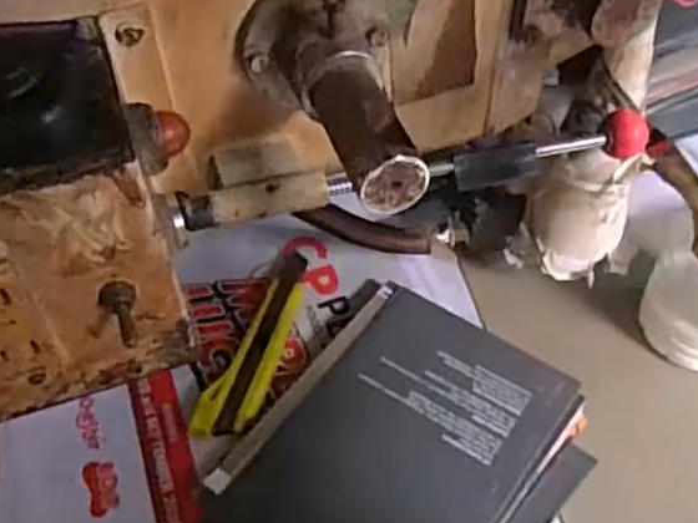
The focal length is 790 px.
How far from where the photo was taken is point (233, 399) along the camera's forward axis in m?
0.555

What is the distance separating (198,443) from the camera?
532 mm

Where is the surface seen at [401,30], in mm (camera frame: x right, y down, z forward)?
(26, -114, 391)

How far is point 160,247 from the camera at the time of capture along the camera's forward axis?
310 millimetres

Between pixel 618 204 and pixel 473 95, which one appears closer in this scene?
pixel 473 95

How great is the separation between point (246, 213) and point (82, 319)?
0.097 meters

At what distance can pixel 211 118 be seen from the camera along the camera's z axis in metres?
0.396

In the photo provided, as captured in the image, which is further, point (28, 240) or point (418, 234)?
point (418, 234)

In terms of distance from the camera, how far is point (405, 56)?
1.319 feet

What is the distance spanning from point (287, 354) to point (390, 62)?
256 millimetres

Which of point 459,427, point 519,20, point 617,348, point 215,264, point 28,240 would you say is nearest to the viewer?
point 28,240

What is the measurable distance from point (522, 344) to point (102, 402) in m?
0.310

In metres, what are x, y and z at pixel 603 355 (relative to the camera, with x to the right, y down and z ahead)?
(0.188, 0.069, 0.581)

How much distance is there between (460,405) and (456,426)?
0.058ft

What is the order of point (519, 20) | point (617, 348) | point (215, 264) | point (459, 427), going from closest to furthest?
1. point (519, 20)
2. point (459, 427)
3. point (617, 348)
4. point (215, 264)

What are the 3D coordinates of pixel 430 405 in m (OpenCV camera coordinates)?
(0.055, 0.097, 0.529)

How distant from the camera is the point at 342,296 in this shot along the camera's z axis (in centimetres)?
61.5

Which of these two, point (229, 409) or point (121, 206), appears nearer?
point (121, 206)

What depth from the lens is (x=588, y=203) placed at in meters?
0.516

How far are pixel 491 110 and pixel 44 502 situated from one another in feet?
1.243

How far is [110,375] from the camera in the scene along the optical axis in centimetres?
36.3

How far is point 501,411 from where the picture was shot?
1.725ft

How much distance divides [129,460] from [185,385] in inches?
2.53
